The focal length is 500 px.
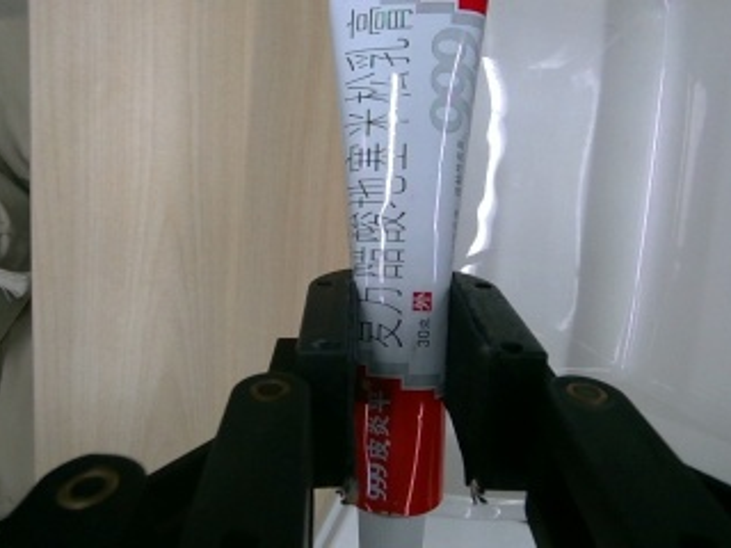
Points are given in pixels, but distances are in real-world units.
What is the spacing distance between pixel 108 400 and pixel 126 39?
18.8cm

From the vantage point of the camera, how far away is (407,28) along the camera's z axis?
0.257 ft

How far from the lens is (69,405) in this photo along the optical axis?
0.846 feet

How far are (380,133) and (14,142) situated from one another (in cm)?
33.4

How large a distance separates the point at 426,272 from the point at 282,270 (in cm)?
18.6

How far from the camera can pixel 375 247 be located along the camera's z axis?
0.286 feet

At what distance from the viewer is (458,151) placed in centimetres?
8.5

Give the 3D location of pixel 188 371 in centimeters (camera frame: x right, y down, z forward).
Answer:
(-9.5, 5.2, 26.4)

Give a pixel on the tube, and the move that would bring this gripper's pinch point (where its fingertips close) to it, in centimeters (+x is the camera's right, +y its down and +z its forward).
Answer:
[403,229], offset (0.1, -1.4, -2.7)

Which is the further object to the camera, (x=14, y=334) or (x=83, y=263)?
(x=14, y=334)

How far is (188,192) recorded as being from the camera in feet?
0.840

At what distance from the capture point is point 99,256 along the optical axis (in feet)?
0.831

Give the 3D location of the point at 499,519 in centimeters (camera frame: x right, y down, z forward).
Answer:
(7.9, 14.5, 29.4)

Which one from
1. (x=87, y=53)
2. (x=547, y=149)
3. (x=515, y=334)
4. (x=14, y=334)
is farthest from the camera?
(x=14, y=334)

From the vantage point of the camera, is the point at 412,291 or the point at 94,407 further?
the point at 94,407

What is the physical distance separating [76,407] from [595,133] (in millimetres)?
320

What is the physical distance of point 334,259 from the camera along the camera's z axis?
26.8 centimetres

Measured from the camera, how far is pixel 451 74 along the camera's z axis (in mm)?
81
